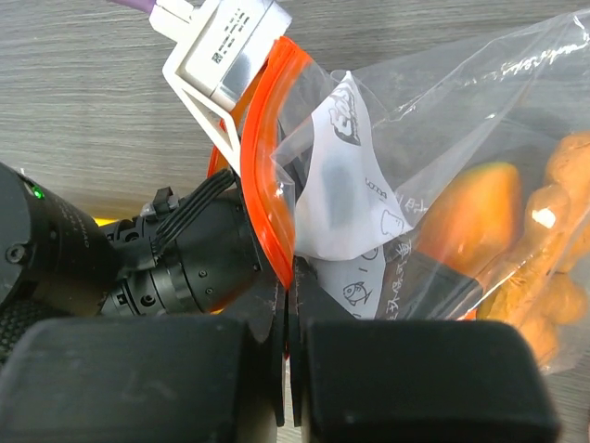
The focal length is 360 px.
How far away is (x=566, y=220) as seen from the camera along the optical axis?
16.7cm

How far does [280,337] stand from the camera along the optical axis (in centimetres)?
7.7

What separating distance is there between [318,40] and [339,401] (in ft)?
0.90

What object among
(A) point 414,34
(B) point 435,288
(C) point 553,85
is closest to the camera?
(B) point 435,288

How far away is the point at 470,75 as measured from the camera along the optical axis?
0.23 meters

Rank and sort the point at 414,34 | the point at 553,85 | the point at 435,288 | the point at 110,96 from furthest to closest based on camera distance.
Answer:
1. the point at 110,96
2. the point at 414,34
3. the point at 553,85
4. the point at 435,288

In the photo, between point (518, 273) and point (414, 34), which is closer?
point (518, 273)

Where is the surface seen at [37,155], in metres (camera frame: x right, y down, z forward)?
(-0.286, -0.073, 0.401)

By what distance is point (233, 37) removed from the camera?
0.13m

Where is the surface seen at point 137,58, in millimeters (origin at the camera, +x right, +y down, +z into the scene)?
(-143, -148, 329)

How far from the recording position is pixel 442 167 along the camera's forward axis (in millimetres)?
224

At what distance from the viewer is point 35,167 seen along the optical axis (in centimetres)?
40.5

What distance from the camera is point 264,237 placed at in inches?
4.27

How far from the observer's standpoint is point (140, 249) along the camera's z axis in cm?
15.8

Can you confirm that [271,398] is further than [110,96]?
No

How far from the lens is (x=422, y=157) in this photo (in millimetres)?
232

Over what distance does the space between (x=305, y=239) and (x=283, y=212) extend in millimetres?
20

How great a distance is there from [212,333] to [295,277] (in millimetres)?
80

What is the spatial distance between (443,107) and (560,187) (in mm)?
91

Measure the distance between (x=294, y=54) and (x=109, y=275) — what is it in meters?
0.12

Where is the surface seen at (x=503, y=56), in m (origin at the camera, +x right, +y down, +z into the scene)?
(0.127, -0.100, 0.218)

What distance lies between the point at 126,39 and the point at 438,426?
391mm

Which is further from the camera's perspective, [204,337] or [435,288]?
[435,288]
